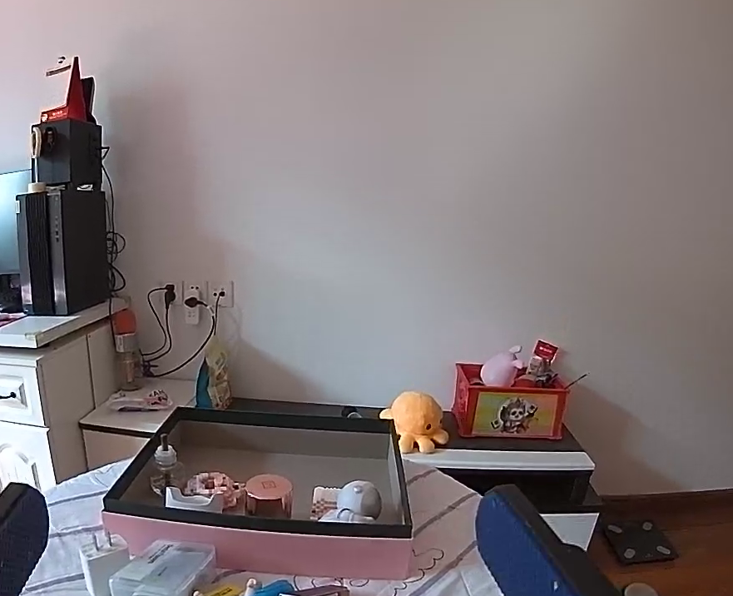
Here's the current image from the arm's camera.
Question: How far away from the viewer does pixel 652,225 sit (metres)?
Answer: 1.58 m.

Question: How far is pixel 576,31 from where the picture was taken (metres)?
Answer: 1.50 m.

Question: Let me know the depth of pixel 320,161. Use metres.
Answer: 1.55 m.

